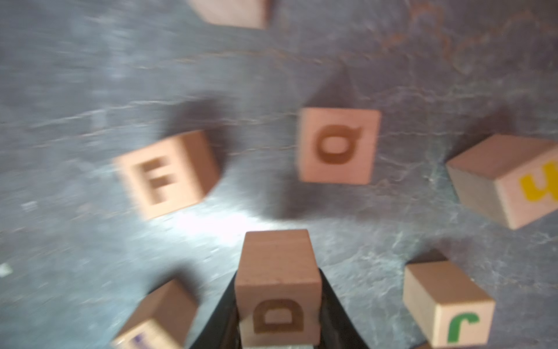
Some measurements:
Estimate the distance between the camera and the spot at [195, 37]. Approx. 10 cm
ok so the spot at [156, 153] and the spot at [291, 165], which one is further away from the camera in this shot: The spot at [291, 165]
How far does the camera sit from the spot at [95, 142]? Approx. 11 cm
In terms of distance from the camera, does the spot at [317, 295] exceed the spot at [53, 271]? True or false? False
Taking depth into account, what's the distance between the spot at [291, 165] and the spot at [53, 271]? Approx. 18 cm
